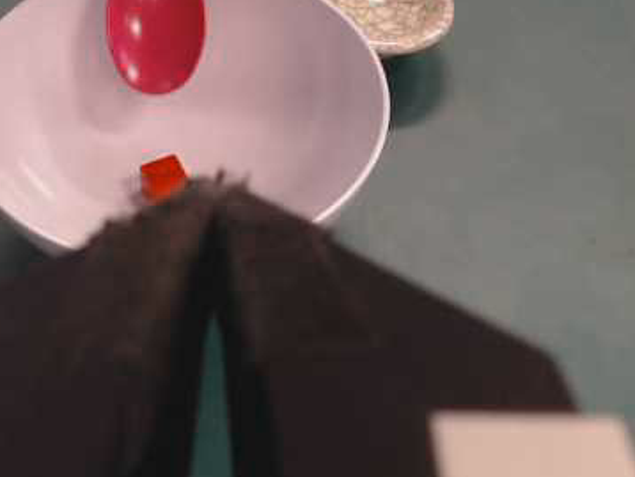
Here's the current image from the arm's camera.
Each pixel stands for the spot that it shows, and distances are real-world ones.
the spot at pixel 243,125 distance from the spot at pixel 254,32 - 1.3 in.
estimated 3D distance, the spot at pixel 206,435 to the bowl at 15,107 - 4.9 in.
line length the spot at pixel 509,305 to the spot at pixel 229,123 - 4.5 in.
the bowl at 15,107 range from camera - 14.2 in.
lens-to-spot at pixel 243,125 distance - 15.7 in.
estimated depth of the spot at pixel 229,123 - 15.7 in.
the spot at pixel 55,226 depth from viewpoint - 13.9 in.
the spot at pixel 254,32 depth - 15.6 in.
